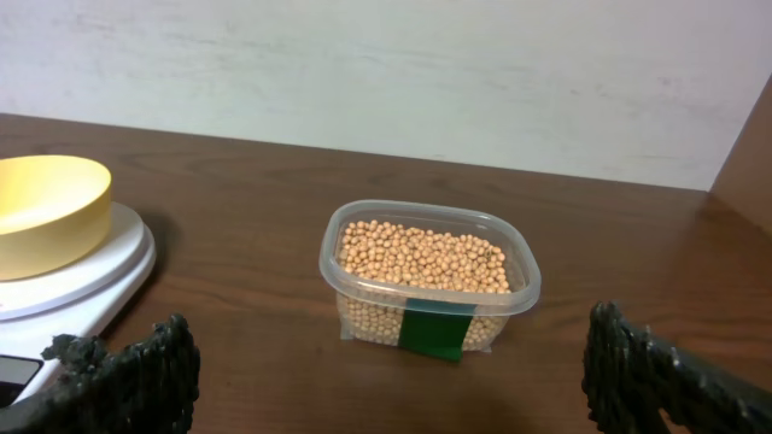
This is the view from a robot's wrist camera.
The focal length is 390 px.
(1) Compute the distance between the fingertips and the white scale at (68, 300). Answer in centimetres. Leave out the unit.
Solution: 27.5
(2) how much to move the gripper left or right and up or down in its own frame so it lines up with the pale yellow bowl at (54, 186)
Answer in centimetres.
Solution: left by 27.5, down by 4.1
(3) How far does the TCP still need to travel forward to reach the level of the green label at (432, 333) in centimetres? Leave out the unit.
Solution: 14.5
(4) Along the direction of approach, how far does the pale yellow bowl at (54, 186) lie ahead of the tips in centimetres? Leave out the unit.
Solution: 23.0
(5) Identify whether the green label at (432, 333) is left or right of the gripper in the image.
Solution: right
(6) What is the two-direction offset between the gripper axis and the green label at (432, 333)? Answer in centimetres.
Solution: right by 3.4, down by 12.0
